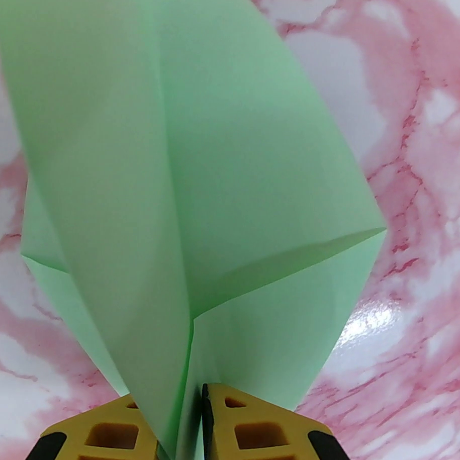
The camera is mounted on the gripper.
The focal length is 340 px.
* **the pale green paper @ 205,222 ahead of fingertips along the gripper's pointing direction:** 0.7 in
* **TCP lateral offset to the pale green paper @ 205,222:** 0.5 in right
